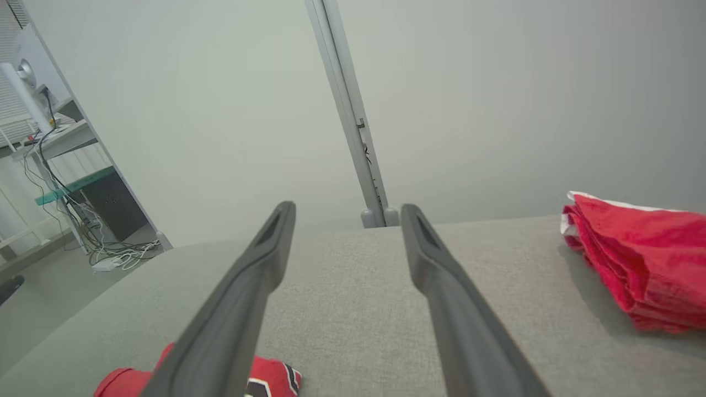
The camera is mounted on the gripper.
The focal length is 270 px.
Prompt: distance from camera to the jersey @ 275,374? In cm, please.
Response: Around 21.9 cm

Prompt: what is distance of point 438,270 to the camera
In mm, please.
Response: Around 77 mm

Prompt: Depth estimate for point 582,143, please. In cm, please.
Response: Around 55.6 cm

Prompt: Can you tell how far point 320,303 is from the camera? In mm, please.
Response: Around 332 mm

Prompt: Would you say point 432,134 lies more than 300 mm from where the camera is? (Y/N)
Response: Y

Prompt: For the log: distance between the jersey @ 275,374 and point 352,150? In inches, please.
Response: Around 23.1 in

